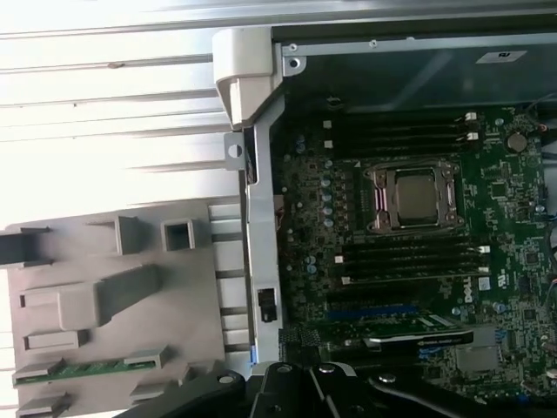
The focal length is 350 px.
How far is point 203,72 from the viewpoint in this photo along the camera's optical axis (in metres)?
0.377

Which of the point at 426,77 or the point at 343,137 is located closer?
the point at 426,77

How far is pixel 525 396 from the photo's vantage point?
354 mm

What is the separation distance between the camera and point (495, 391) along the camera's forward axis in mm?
354

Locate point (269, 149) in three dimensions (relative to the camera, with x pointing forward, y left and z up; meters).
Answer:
(0.222, 0.005, 0.042)

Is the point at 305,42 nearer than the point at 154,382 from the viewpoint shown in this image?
Yes

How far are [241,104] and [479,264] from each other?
0.971 feet

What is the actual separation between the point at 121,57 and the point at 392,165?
1.038 ft

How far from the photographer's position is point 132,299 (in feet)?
0.981

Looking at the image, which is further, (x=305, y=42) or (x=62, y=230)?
(x=62, y=230)

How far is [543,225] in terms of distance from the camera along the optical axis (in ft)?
1.186

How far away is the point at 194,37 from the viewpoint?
1.240ft

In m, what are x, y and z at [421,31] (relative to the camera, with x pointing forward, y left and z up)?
(0.213, -0.090, 0.114)

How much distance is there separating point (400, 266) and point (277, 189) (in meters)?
0.149

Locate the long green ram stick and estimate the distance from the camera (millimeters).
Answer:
(88, 367), 345 millimeters

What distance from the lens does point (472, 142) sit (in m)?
0.351

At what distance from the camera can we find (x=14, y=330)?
14.00 inches

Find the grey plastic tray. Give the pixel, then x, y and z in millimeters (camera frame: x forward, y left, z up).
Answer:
(200, 287), at (364, 81, -78)

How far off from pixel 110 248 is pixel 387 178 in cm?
29.8
